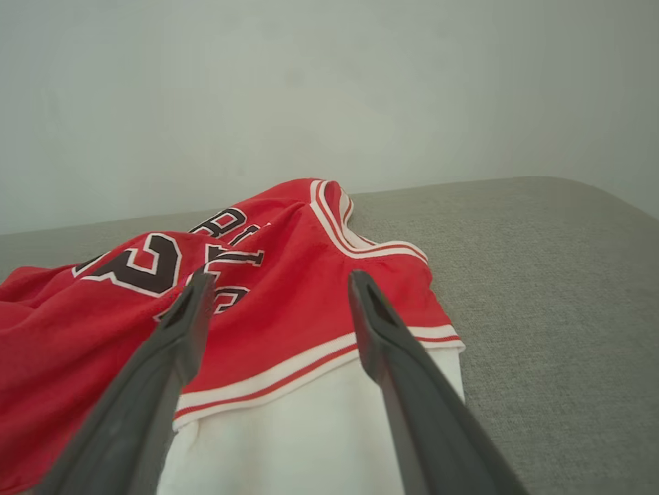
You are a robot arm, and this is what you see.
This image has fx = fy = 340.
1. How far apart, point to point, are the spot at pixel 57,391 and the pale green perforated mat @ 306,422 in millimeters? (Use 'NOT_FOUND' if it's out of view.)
NOT_FOUND
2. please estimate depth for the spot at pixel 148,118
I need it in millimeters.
The spot at pixel 148,118 sits about 490 millimeters away.
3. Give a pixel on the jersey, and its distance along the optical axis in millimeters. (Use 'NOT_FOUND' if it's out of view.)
60,344, 152 millimeters
